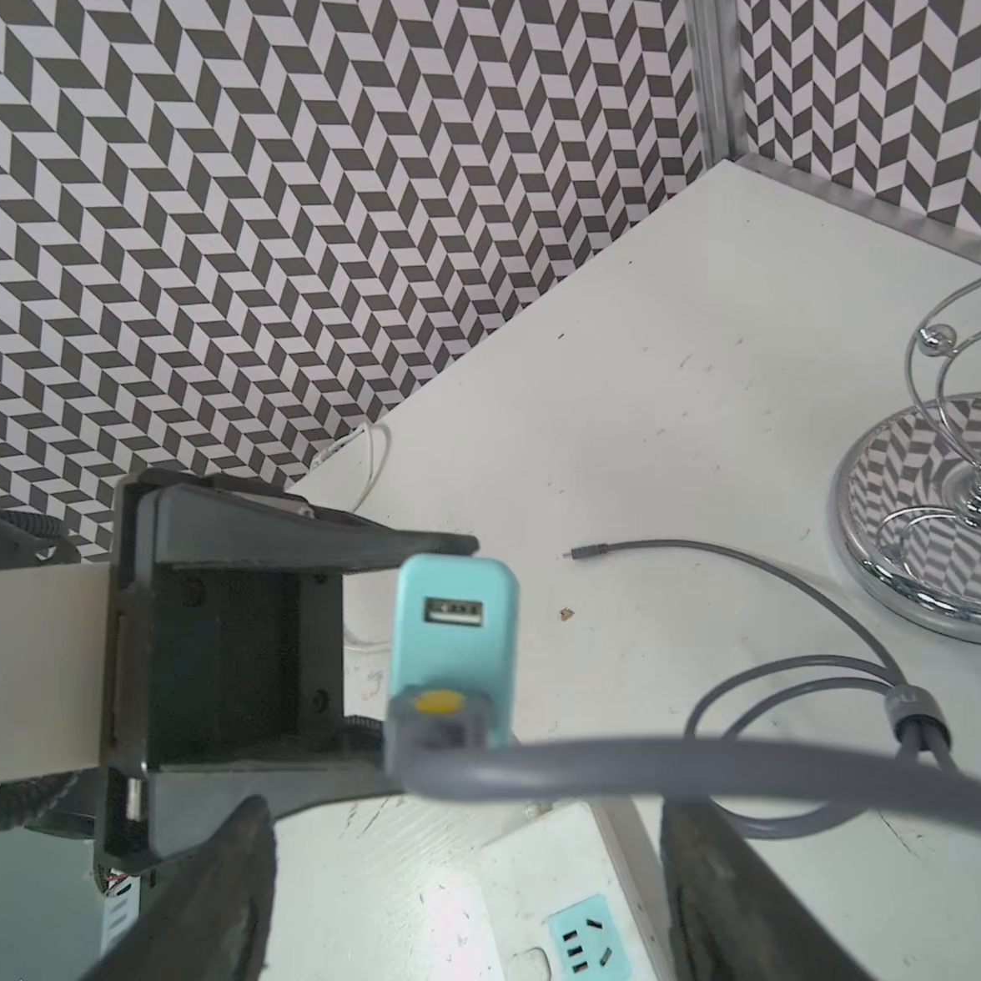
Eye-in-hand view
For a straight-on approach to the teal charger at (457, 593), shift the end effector 1 cm to the right and 2 cm up.
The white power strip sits 3 cm from the gripper's fingertips.
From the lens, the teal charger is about 11 cm away.
